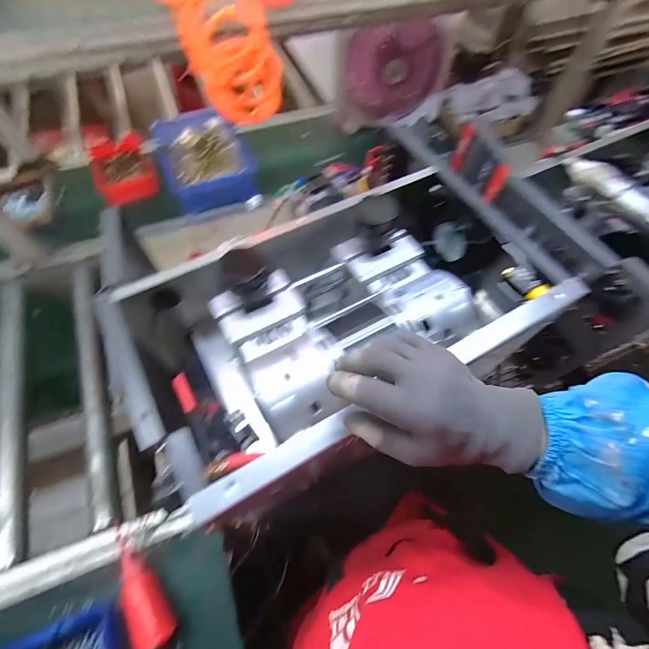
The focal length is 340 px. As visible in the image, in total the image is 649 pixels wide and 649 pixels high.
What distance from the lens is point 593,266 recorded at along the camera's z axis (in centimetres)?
47.4

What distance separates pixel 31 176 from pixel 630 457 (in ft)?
4.619

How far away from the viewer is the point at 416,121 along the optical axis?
985 mm

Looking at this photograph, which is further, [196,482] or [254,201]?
[254,201]

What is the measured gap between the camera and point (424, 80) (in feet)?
3.368

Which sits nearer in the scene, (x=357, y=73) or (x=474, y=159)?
(x=474, y=159)

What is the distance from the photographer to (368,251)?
0.474m

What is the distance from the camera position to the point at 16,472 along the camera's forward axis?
2.042 ft

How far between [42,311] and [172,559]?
0.689 m

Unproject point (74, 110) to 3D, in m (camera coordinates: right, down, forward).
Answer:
(-0.845, -0.725, 1.162)

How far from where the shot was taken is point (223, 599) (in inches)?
19.18

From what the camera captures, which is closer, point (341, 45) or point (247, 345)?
point (247, 345)

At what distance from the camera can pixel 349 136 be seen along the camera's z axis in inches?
42.90

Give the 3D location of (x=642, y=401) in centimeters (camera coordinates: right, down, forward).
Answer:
(21.5, 5.2, 23.2)

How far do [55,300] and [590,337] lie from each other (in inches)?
45.12

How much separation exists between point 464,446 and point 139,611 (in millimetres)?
506

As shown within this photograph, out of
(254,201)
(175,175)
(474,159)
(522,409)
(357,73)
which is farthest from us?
(357,73)

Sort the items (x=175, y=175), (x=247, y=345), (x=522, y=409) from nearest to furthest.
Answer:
(x=522, y=409)
(x=247, y=345)
(x=175, y=175)

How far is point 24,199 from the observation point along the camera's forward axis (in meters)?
0.879

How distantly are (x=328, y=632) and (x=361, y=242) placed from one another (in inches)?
16.36

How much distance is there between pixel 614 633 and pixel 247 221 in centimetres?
97.0

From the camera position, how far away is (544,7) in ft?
3.414

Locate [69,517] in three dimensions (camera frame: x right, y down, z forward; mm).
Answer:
(-749, 567, 1008)
